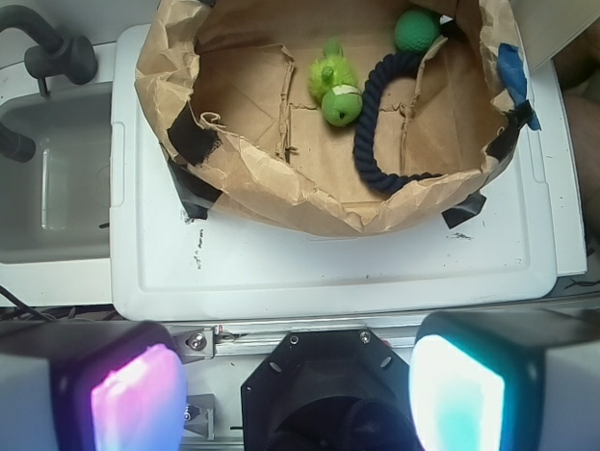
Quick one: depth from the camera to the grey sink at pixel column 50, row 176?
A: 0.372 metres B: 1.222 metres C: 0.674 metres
A: 0.372 metres
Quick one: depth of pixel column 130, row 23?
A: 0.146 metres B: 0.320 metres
B: 0.320 metres
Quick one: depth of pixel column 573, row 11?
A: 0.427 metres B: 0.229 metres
B: 0.229 metres
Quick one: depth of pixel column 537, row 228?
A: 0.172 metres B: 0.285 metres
B: 0.285 metres
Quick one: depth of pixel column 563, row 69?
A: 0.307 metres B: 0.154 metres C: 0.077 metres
A: 0.307 metres
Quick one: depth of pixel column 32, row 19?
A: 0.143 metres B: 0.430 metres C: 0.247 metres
C: 0.247 metres
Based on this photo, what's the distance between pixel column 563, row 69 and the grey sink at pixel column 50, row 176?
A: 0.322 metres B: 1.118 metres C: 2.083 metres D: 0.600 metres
D: 0.600 metres
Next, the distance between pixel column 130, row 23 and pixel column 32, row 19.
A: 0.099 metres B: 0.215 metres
A: 0.099 metres
